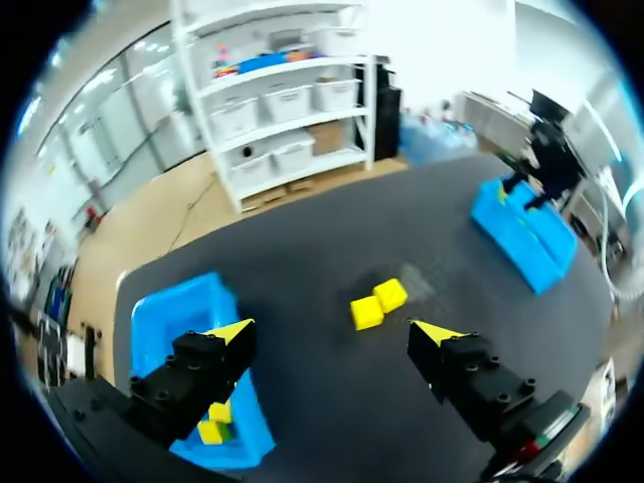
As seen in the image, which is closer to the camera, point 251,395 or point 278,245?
point 251,395

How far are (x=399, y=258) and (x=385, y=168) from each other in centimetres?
159.9

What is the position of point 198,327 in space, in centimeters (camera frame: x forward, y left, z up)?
(25.7, 20.1, -12.3)

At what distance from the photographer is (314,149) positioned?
1532 mm

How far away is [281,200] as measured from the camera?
5.105ft

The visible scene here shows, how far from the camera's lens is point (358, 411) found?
0.190 meters

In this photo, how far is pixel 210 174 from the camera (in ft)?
6.129

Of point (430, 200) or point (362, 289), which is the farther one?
point (430, 200)

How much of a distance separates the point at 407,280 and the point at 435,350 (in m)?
0.220

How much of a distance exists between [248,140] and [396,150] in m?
1.285

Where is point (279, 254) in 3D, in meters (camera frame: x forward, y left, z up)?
(0.339, 0.086, -0.013)

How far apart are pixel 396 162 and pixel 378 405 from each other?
190.3 cm

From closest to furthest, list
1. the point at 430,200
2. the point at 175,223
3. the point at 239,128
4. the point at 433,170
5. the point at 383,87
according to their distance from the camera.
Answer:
the point at 430,200 → the point at 433,170 → the point at 239,128 → the point at 383,87 → the point at 175,223

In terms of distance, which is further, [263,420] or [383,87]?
[383,87]

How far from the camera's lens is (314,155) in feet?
5.157

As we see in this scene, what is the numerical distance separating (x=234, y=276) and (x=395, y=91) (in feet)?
5.569

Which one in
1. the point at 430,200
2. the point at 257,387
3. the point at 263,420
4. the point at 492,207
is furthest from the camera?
the point at 430,200

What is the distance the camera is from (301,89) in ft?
3.378

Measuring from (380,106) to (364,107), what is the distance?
18.9cm

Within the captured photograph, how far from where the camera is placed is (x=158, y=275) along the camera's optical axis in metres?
0.324

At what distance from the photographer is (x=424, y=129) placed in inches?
56.66

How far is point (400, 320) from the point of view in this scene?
0.257 meters

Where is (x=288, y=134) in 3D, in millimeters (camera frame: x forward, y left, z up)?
(1383, 321, 822)
